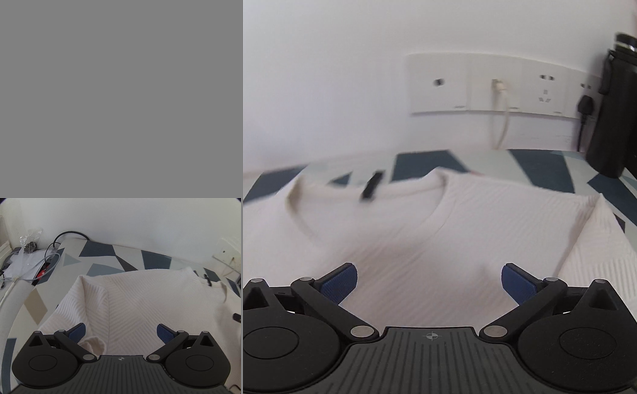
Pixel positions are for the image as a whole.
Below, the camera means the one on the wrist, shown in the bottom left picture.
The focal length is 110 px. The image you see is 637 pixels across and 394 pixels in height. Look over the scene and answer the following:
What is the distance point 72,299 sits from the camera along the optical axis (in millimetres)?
179

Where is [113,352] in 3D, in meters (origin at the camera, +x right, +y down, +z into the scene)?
(-0.011, 0.088, 0.165)

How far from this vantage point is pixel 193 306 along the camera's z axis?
23.0 centimetres

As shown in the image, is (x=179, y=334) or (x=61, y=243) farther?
(x=61, y=243)

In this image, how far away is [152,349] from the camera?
6.71 inches

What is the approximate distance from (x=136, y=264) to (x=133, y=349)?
22.0cm

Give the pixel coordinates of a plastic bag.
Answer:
[30,238]

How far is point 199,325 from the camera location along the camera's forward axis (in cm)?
20.6

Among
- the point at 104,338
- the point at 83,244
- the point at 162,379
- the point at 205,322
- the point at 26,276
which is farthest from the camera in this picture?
the point at 83,244

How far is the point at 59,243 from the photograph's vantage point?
0.329 meters

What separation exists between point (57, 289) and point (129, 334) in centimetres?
18.9

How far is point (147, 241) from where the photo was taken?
1.094 feet

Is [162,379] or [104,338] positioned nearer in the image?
[162,379]

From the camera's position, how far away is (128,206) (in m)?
0.246

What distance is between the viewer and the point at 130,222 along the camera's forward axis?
28.6 cm

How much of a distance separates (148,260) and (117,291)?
0.153 m

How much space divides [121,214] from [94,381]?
367 millimetres

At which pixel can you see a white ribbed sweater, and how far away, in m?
[143, 300], 0.230 m

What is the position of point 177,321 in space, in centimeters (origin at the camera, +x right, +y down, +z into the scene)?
(11.7, 5.0, 20.8)
